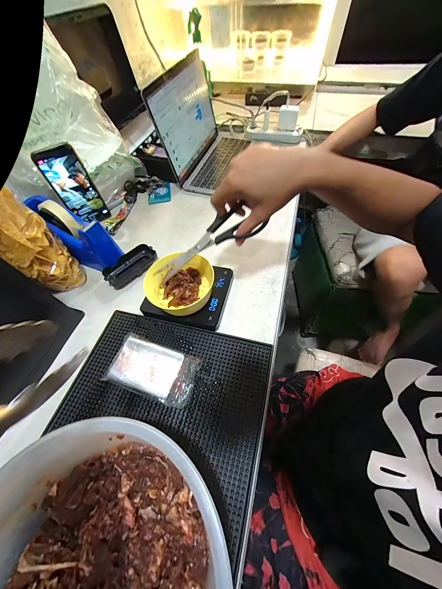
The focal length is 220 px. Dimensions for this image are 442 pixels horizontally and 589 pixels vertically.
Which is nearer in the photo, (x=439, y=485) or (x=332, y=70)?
(x=439, y=485)

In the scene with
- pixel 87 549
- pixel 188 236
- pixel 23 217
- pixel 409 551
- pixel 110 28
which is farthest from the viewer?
pixel 110 28

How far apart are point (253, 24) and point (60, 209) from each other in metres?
1.114

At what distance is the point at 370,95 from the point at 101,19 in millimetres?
895

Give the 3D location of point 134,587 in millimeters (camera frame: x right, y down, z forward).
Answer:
(-83, 282, 211)

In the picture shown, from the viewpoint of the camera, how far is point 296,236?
1.210m

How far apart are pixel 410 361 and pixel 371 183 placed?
0.767 feet

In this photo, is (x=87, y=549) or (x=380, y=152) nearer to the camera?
(x=87, y=549)

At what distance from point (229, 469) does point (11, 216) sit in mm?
474

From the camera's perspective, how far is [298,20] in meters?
0.679

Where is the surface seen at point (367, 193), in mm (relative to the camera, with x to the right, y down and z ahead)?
(200, -136, 297)

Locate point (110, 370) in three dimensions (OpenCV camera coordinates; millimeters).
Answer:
(-176, 121, 353)

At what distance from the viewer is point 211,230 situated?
34.3cm

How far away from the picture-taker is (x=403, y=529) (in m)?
0.192

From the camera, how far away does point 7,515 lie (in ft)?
0.698

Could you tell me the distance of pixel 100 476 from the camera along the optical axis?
24.9cm

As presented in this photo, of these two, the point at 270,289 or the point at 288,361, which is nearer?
the point at 270,289

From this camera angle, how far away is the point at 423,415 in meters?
0.219

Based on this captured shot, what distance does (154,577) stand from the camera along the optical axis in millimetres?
201

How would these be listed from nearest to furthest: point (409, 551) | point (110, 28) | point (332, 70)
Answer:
point (409, 551) < point (110, 28) < point (332, 70)

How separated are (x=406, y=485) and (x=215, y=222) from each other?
36.7 cm

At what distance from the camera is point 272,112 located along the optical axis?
75.2cm

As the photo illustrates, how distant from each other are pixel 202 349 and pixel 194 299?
0.086 metres
